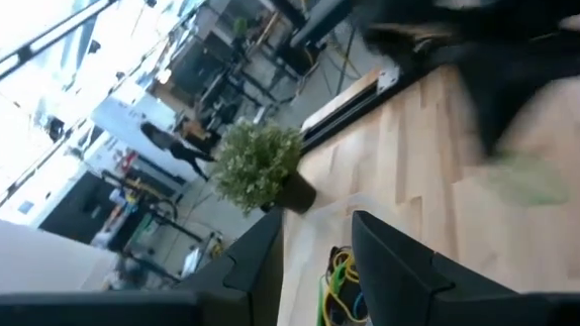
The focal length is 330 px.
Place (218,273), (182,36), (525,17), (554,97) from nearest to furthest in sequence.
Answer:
1. (218,273)
2. (525,17)
3. (554,97)
4. (182,36)

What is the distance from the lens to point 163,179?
16.402ft

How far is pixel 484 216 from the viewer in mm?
348

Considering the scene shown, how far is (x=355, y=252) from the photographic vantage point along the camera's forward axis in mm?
101

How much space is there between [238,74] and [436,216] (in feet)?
16.130

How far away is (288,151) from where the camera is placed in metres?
0.586

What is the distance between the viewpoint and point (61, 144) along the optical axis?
4.422 m

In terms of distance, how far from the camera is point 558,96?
362 millimetres

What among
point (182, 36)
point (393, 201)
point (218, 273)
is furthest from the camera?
point (182, 36)

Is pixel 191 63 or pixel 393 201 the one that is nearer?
pixel 393 201

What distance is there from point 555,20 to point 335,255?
361mm

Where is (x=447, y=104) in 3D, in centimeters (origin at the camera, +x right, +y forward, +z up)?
(24.5, 51.0, 9.1)

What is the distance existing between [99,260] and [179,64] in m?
4.915

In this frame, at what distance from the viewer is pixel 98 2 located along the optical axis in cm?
347.9

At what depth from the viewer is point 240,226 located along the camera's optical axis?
3211 millimetres

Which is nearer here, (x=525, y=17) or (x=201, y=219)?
(x=525, y=17)

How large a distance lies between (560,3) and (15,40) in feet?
14.331

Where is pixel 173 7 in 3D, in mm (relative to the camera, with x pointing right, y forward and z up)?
(-1675, 4682, 2230)

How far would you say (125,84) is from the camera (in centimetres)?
470.6

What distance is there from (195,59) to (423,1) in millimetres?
5092

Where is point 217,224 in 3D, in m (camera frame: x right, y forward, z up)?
(-0.830, 3.739, -0.706)

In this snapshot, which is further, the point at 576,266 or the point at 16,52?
the point at 16,52

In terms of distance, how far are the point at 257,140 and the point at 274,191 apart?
9.6cm
